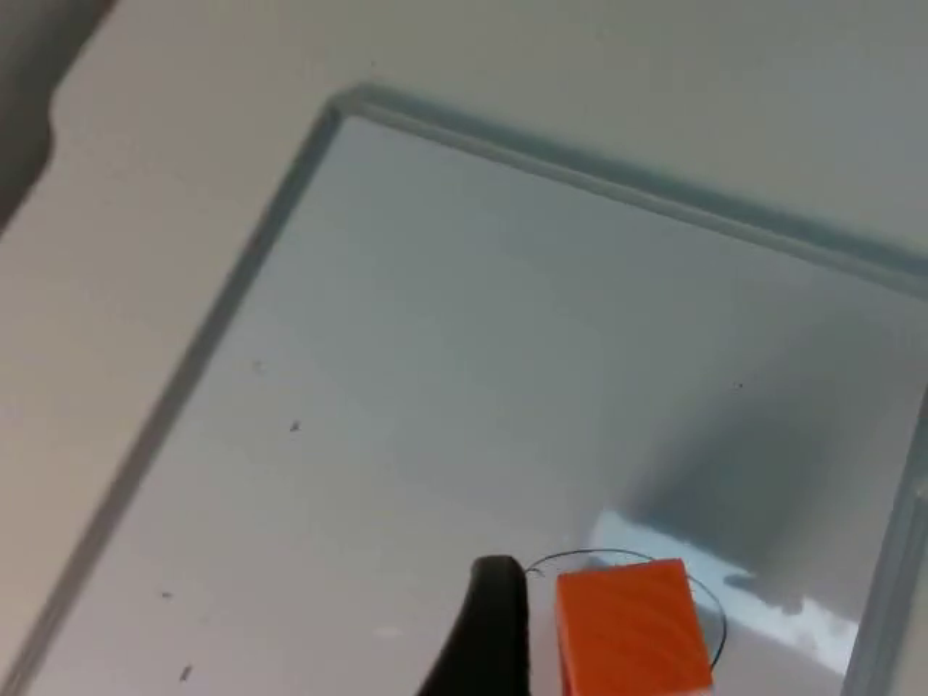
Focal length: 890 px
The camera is 46.3 cm above the tabletop.
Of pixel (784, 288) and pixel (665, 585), pixel (665, 585) is higher.
